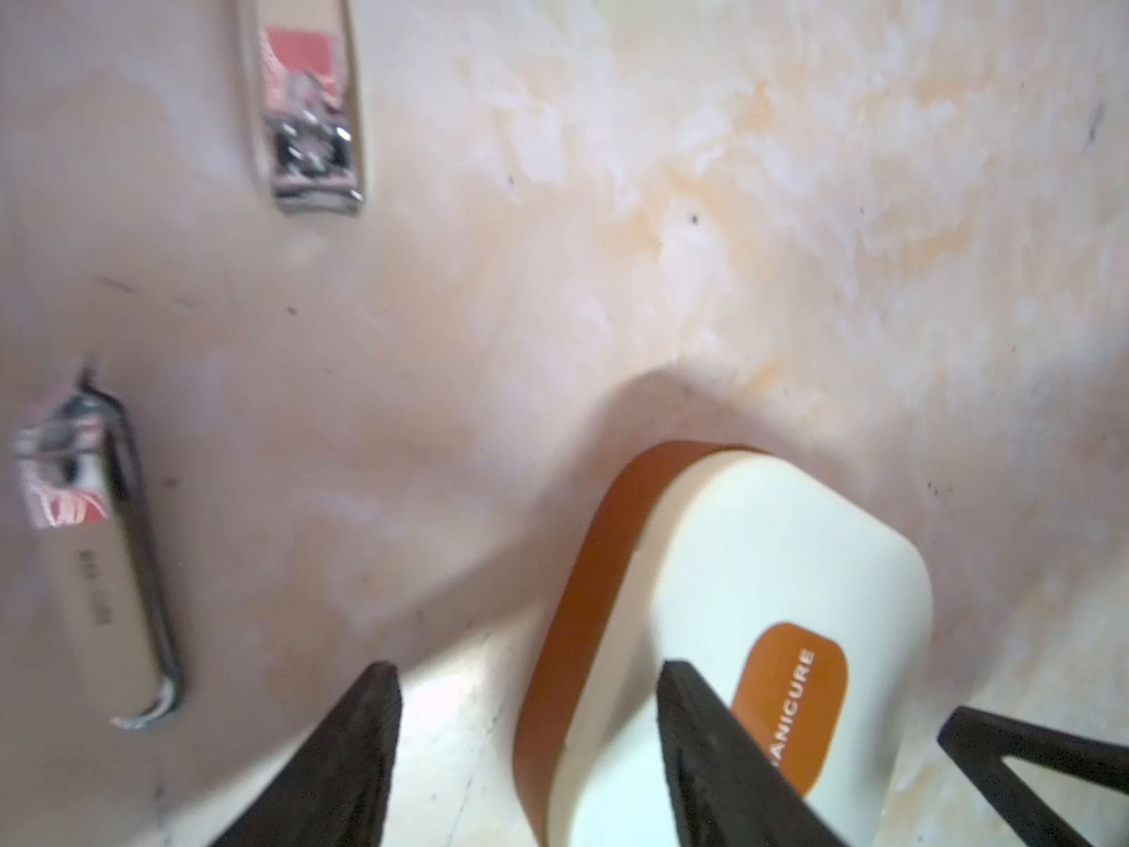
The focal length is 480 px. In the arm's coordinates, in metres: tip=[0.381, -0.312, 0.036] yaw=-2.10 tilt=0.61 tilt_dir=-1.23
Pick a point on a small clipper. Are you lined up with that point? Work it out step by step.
Small clipper: at (79, 474)
Spot straight below the gripper: (493, 645)
Offset right in the picture ~ -0.072 m
Offset up in the picture ~ 0.044 m
Picture right, in the arm's axes = (cos(yaw), sin(yaw)) = (cos(-2.10), sin(-2.10)) = (-0.505, -0.863)
Picture up, in the arm's axes = (-sin(yaw), cos(yaw)) = (0.863, -0.505)
Move = offset right * picture right + offset up * picture up = -0.072 * (-0.505, -0.863) + 0.044 * (0.863, -0.505) = (0.074, 0.040) m
New position = tip + move = (0.381, -0.312) + (0.074, 0.040) = (0.455, -0.272) m
Length of the move = sqrt(0.074**2 + 0.040**2) = 0.084 m
Lined up (within 0.02 m)? 0.084 >= 0.02, so no
